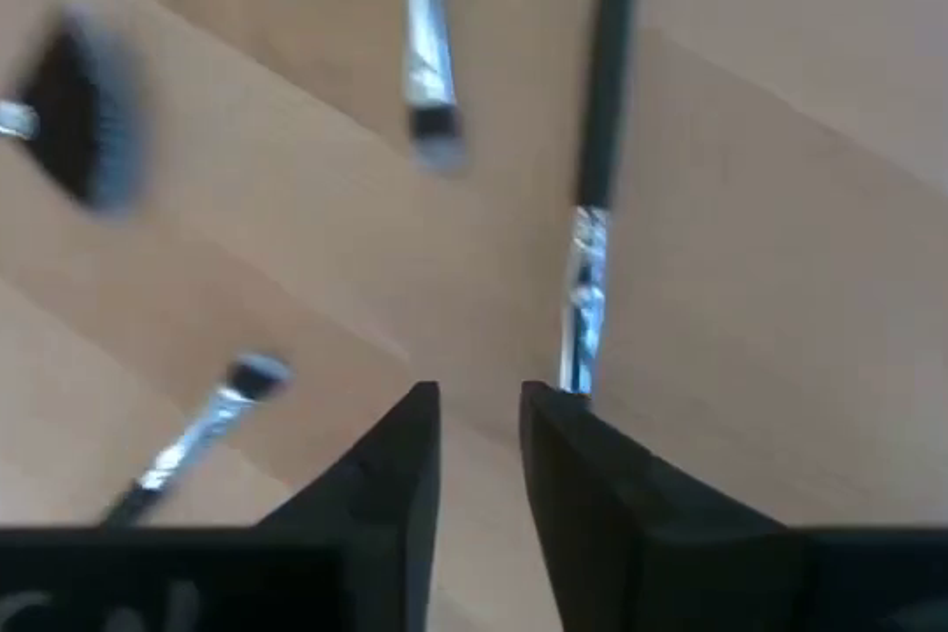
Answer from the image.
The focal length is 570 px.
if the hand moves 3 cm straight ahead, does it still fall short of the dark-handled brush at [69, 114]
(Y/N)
Y
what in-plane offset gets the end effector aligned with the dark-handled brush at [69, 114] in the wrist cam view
Jog 11.1 cm to the left and 5.3 cm up.
